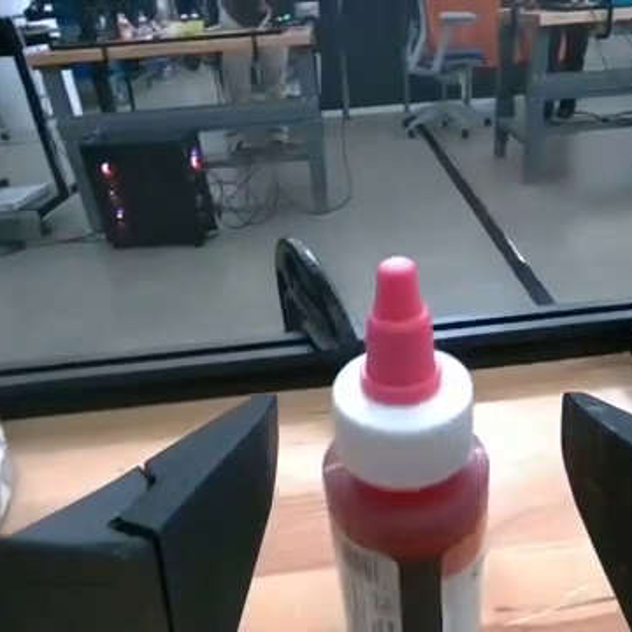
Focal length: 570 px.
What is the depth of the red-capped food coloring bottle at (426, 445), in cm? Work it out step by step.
Physical size ≈ 2.9 cm
Opposite edges: (332, 445), (480, 445)
Apparent size = 480 - 332 = 148 px
Distance = focal length · physical size / apparent size = 570 · 2.9 / 148 = 11.2 cm
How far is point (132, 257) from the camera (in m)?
2.56
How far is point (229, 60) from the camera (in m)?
2.67
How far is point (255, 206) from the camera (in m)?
2.96
